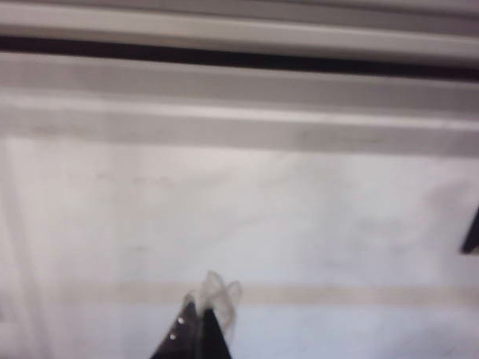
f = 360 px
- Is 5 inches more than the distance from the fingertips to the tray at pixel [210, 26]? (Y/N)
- N
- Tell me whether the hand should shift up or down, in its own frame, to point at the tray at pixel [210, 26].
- up
